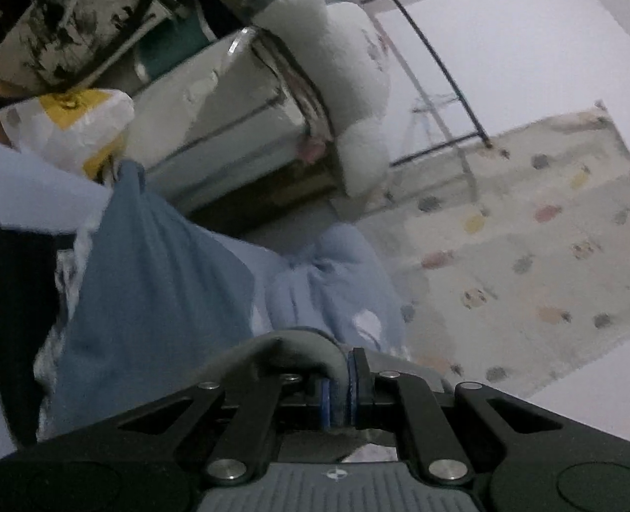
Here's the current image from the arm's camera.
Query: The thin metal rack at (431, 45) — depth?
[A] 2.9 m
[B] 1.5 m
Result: B
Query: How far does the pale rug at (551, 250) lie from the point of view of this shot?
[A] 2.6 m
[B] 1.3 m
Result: B
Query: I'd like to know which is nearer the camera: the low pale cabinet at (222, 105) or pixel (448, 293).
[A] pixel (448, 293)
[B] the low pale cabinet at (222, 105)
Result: B
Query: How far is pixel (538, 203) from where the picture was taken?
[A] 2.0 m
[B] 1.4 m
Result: B
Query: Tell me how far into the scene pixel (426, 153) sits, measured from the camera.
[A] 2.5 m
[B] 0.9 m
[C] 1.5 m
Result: C
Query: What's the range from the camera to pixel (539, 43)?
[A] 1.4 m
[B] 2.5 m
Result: A
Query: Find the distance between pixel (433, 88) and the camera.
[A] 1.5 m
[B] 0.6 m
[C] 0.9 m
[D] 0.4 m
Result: A
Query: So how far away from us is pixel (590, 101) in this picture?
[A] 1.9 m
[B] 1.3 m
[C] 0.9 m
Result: B
